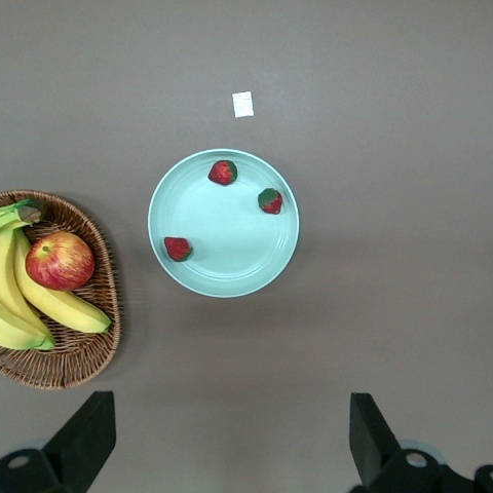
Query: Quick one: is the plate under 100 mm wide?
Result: No
